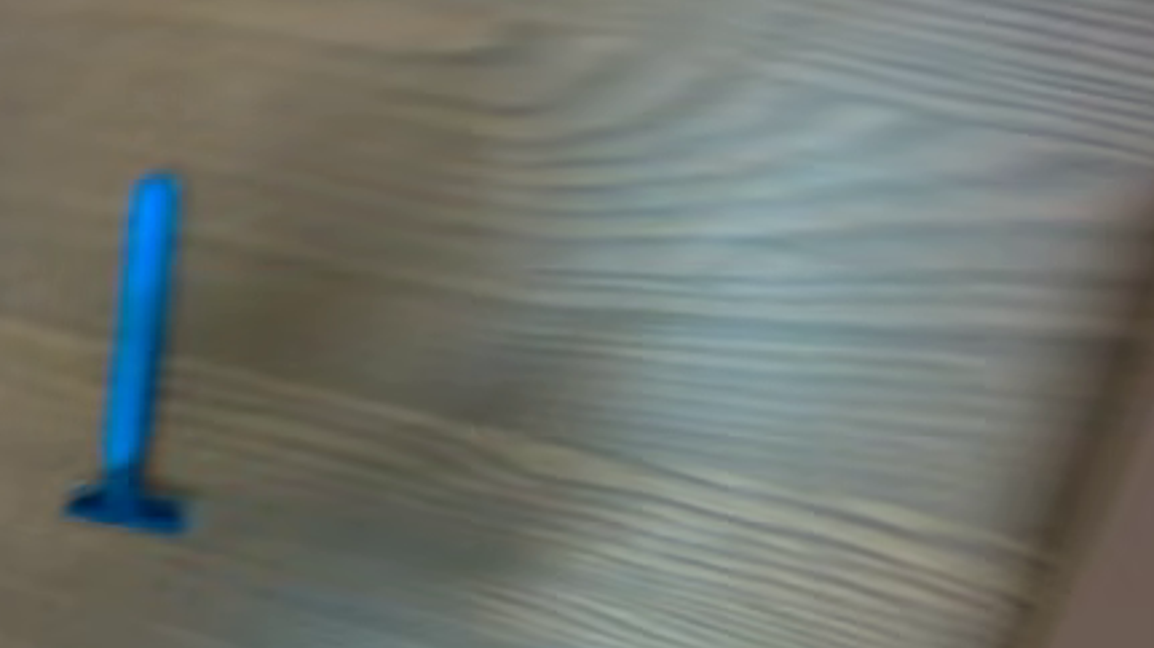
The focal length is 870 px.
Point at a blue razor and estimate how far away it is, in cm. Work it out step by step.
Position in the image: (137, 349)
Edge pixels: (124, 234), (124, 526)
Size in pixels = 526 - 234 = 292 px
Physical size ≈ 9.7 cm
Distance from the camera = focal length · physical size / size in pixels = 870 · 9.7 / 292 = 28.9 cm
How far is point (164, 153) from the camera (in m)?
0.274
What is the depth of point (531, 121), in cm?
26.6
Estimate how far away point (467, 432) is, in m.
0.283
